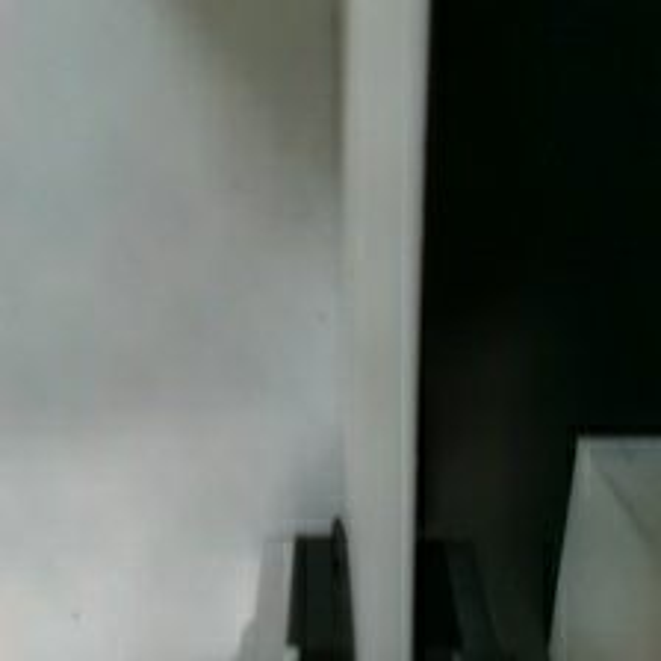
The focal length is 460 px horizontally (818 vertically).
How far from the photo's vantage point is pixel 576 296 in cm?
8.6

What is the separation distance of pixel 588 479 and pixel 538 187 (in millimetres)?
36

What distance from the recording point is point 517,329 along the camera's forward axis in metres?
0.086

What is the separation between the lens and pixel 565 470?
0.093 metres

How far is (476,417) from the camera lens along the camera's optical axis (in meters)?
0.089

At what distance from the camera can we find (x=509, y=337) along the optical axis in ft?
0.282

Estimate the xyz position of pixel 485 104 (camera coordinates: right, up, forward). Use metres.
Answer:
(0.025, 0.021, 0.078)

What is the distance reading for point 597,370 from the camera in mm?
89

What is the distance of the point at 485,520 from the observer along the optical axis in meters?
0.094

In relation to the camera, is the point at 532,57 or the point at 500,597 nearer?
the point at 532,57

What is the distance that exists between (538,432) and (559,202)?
0.025 m

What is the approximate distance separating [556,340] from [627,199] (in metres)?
0.018

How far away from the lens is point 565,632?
3.81 inches

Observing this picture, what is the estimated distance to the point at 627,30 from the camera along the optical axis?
7.7cm

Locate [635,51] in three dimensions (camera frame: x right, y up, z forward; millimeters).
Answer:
(50, 26, 78)

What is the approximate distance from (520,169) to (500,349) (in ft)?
0.061

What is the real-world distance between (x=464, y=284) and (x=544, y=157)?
0.70 inches

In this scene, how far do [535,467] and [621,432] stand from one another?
17 millimetres

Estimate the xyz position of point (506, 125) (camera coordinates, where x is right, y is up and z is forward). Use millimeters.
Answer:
(29, 19, 79)
